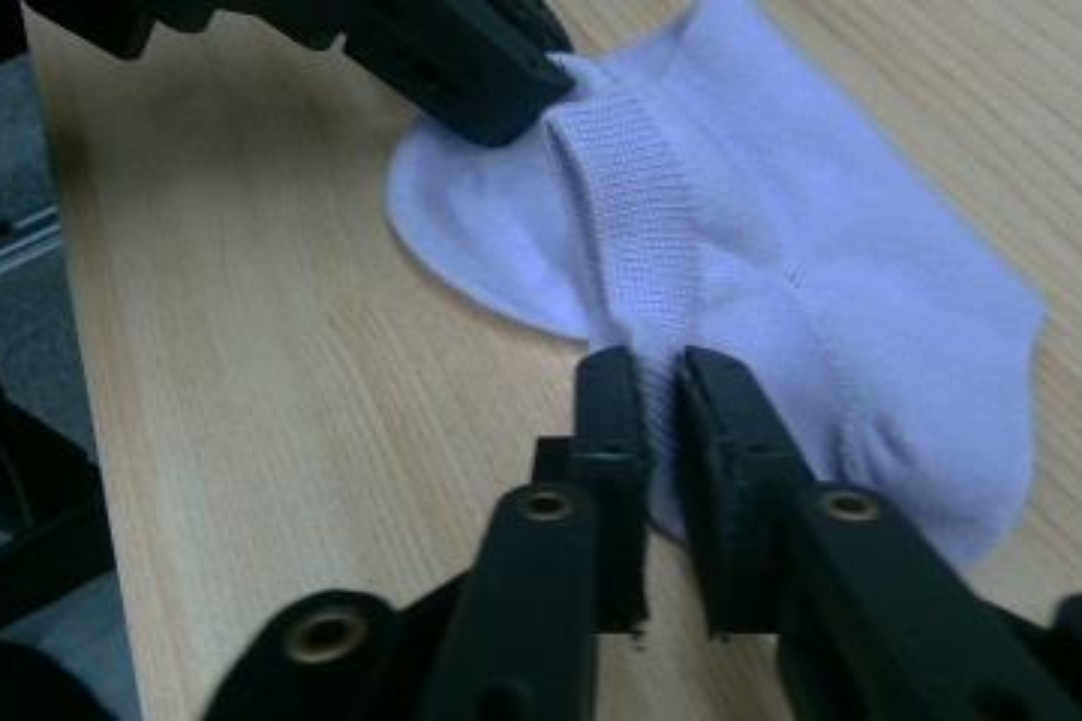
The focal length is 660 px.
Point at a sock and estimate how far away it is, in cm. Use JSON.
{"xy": [704, 211], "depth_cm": 9.5}
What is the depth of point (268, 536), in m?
0.114
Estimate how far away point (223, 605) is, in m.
0.110
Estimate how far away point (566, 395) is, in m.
0.121
